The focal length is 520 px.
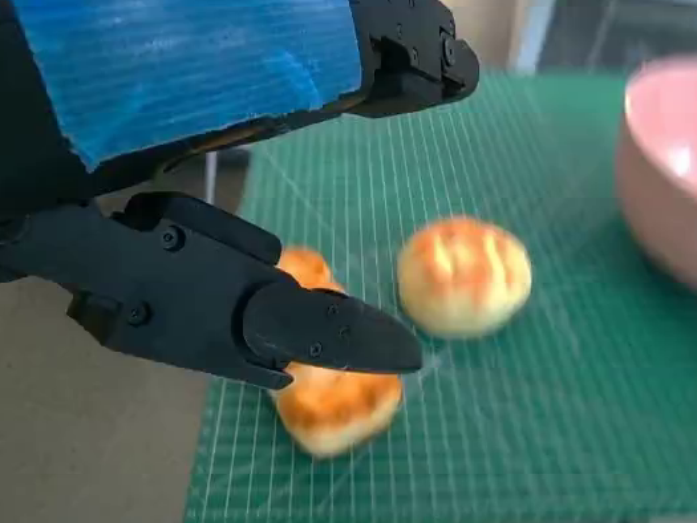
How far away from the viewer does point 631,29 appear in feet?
3.984

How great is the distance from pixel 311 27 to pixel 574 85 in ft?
1.693

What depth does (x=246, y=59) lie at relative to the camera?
6.2 cm

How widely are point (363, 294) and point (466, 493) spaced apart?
0.128 meters

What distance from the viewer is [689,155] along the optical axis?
1.287 feet

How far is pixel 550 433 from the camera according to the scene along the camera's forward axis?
10.54 inches

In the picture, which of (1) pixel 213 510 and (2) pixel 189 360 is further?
(1) pixel 213 510

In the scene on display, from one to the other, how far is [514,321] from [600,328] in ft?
0.175

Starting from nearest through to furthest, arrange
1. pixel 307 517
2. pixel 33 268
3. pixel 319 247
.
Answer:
pixel 33 268 → pixel 307 517 → pixel 319 247

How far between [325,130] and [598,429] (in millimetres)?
301

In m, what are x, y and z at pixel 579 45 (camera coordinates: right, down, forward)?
(0.595, -0.555, 1.286)

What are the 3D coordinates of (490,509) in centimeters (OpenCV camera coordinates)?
(6.7, 11.6, 24.4)

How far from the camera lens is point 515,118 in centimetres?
46.0

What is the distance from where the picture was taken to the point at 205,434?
0.265 metres

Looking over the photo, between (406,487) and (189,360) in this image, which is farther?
(406,487)

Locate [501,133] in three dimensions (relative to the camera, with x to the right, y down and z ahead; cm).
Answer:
(13.3, -11.2, 44.4)

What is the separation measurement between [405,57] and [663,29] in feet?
4.626

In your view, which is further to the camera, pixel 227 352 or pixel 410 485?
pixel 410 485

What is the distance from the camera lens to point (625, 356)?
30.0cm

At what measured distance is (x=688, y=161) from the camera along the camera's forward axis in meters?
0.393

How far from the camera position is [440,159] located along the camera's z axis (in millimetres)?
417

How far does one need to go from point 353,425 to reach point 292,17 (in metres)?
0.199

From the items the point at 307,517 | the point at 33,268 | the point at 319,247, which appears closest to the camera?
the point at 33,268
